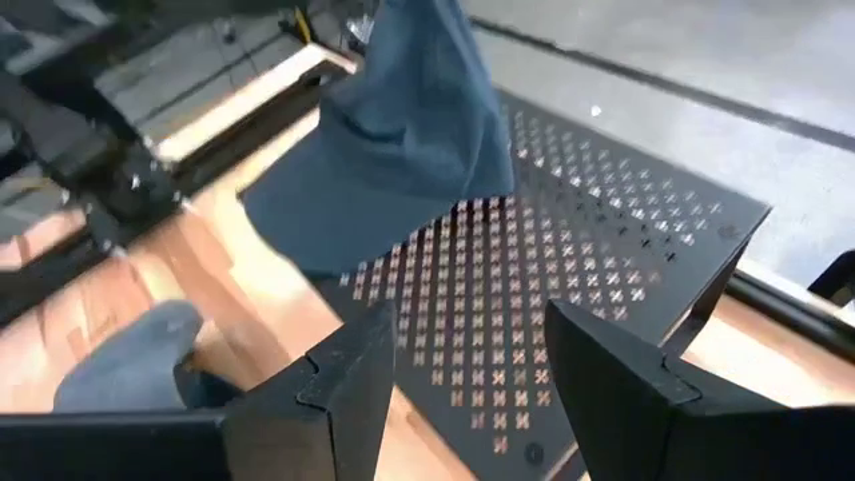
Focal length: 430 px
left or right of the gripper, the hat at (402, 154)? -> Left.
Report the distance the hat at (402, 154) lies ahead of the fingertips along the gripper's heading. Round it. -> 18 centimeters.
Vertical offset of the hat at (402, 154) w.r.t. gripper axis, end-effector frame. Round it. -> Up: 1 centimeter.
